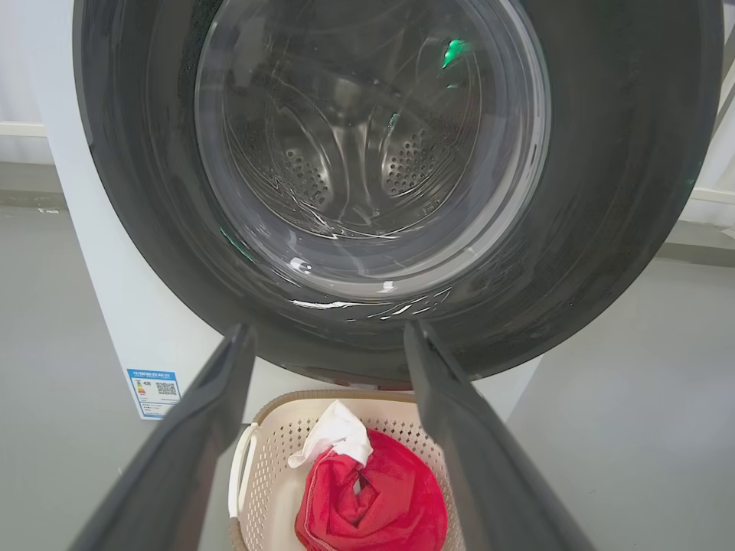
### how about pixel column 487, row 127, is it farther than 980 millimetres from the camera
no

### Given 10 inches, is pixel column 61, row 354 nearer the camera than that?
no

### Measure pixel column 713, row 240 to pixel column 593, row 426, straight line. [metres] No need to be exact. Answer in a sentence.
Pixel column 713, row 240 and pixel column 593, row 426 sit about 1.07 metres from each other.

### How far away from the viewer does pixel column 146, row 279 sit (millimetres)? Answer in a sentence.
Along the camera's viewing axis, pixel column 146, row 279 is 420 millimetres out.

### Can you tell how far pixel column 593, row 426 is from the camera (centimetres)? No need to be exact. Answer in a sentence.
Along the camera's viewing axis, pixel column 593, row 426 is 72 centimetres out.

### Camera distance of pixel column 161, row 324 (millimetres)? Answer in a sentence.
The distance from the camera to pixel column 161, row 324 is 455 millimetres.

